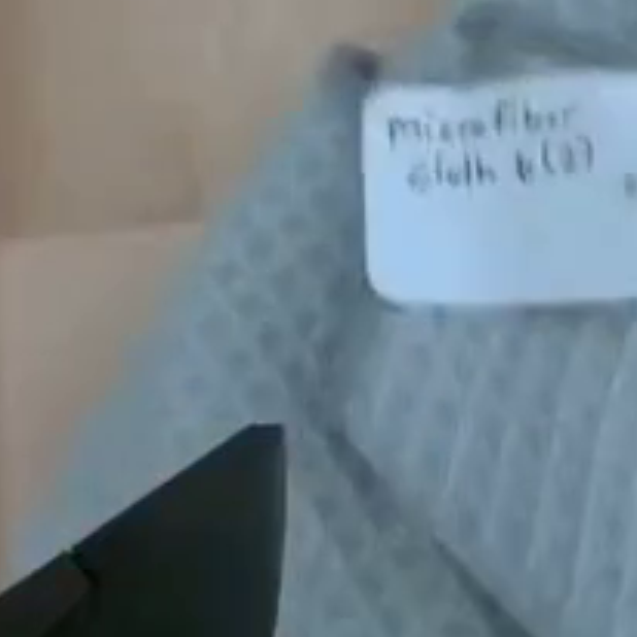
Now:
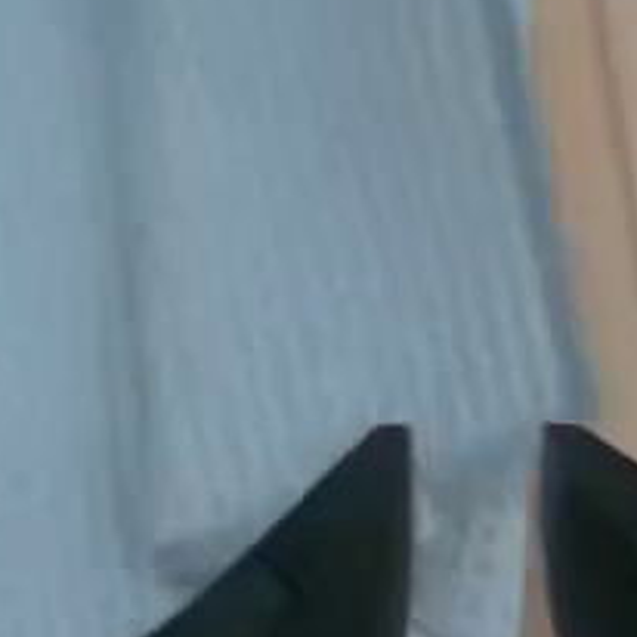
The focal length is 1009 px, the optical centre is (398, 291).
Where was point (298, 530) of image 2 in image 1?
on the gripper
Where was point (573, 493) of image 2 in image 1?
on the gripper
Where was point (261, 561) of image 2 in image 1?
on the gripper
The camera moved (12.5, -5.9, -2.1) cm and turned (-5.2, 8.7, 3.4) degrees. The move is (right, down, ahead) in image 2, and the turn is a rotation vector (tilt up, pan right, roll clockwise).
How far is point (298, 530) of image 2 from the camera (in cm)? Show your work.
Match in image 1: it moves with the camera, so can't triangulate
Depth: about 8.0 cm
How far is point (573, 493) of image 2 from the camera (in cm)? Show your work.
Match in image 1: it moves with the camera, so can't triangulate
Depth: about 9.8 cm
